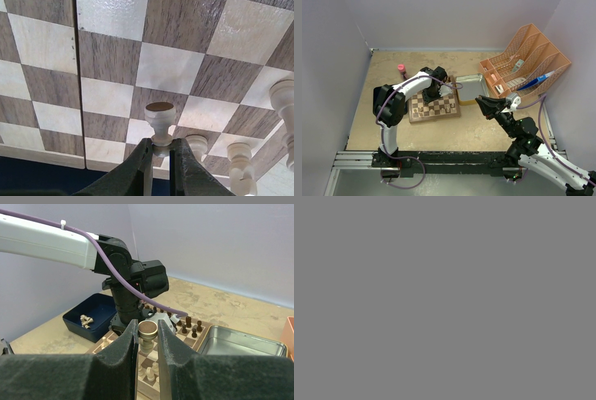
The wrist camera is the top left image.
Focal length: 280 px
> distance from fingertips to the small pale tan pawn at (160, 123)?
About 1.7 cm.
